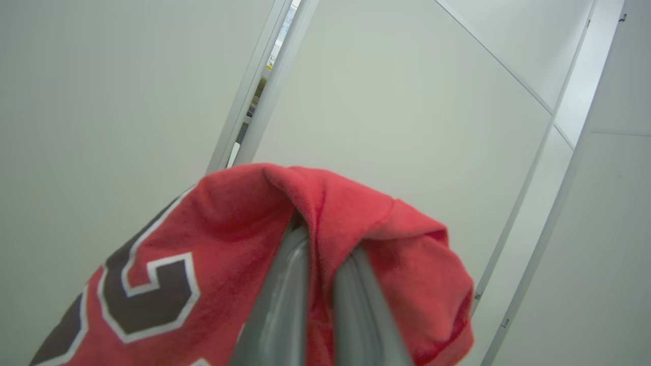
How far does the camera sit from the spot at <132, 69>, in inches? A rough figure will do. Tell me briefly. Maybe 16 inches.
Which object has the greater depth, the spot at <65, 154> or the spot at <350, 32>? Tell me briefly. The farther one is the spot at <350, 32>.
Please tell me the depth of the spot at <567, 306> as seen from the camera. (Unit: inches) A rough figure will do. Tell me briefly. About 29 inches.
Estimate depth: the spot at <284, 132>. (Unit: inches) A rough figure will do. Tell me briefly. About 22 inches.
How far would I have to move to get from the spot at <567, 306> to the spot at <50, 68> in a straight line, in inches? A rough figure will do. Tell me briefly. That's roughly 54 inches.
